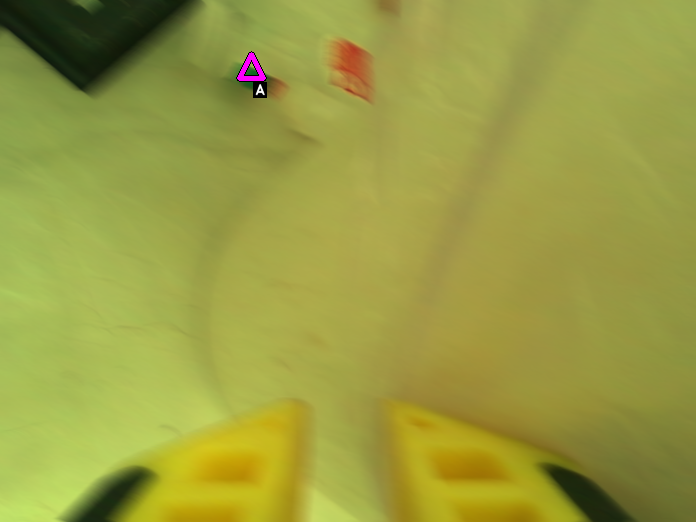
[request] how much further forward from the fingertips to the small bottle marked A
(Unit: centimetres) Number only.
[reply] 22
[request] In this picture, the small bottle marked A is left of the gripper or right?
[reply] left
